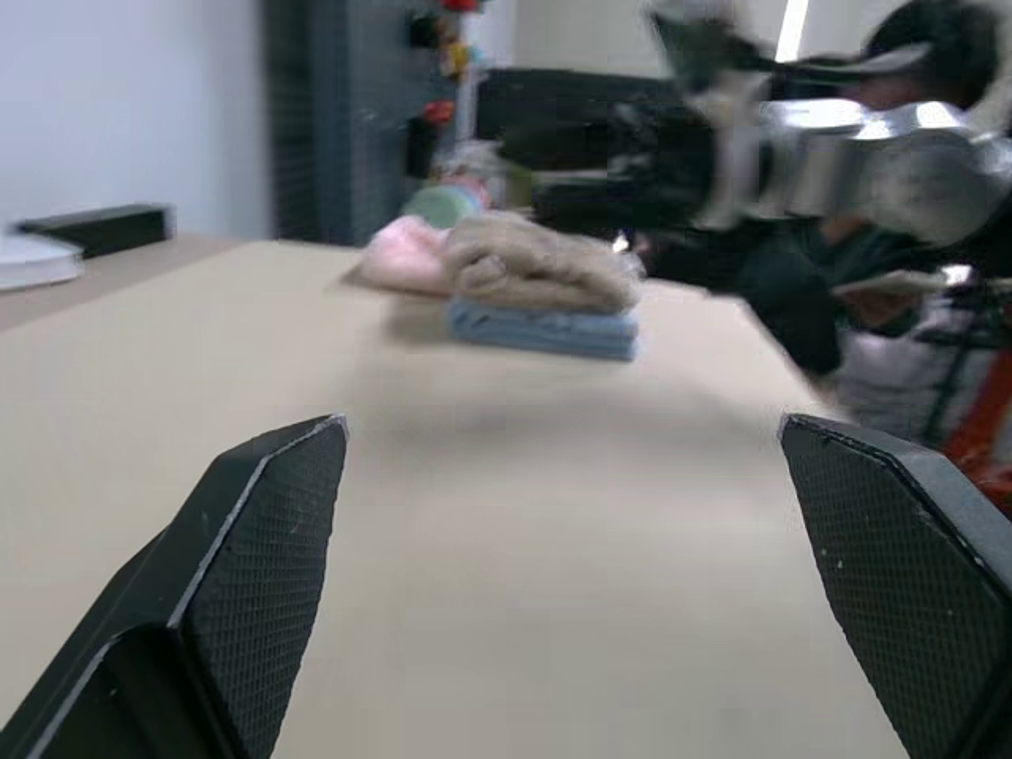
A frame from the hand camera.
Q: Would a 2.5 in slot accommodate the folded blue cloth seen at x=547, y=331 widthwise? Return a boolean.
A: true
Q: How long is the folded blue cloth seen at x=547, y=331, measured along its longest visible side?
A: 5.7 in
Q: How far is the folded blue cloth seen at x=547, y=331 to the towel?
A: 2.0 in
Q: Give me the range from the camera to the pink cloth seen at x=404, y=255.
A: 24.2 in
